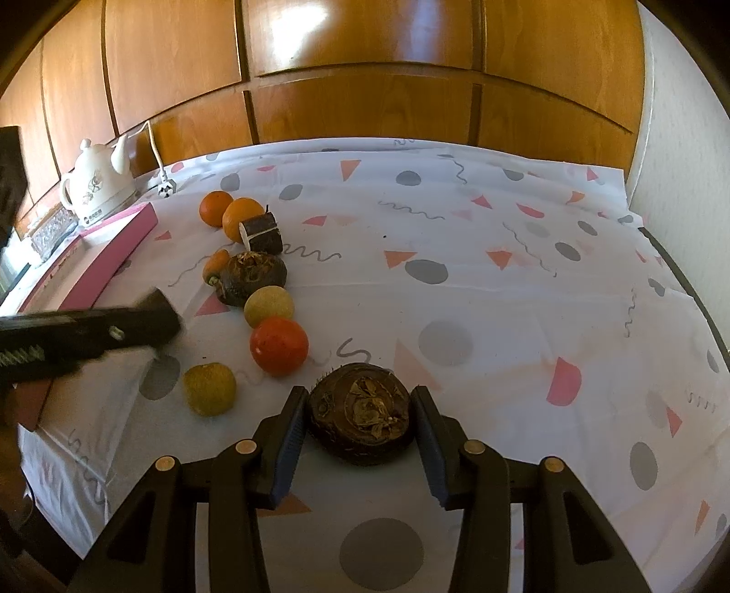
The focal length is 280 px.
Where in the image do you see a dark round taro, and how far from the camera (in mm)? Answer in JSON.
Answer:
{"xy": [362, 418], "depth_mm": 97}

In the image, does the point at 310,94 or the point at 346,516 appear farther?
the point at 310,94

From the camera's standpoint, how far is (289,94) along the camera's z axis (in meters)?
0.35

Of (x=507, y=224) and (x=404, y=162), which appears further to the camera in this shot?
(x=404, y=162)

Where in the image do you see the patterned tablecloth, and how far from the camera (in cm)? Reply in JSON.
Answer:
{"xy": [502, 283], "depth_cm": 17.8}

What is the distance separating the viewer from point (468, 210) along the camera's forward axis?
25.6cm

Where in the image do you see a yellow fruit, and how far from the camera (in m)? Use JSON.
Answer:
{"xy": [210, 388], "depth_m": 0.109}

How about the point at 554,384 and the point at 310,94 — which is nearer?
the point at 554,384

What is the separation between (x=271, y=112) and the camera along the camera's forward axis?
37.3 cm

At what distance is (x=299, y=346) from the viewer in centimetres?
12.7

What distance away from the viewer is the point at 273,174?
1.002 feet

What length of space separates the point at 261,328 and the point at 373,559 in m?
0.11

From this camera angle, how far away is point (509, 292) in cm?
17.2

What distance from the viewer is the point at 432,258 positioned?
0.20 metres

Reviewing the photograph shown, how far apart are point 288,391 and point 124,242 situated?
0.867ft

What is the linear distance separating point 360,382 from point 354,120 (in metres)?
0.45

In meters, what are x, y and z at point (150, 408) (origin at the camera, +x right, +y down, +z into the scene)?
(-0.113, 0.049, 0.116)

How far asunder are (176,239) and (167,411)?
0.673 ft

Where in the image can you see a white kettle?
(98,192)

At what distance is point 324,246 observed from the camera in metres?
0.22

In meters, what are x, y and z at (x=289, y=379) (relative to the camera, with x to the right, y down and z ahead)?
(-0.034, 0.030, 0.134)
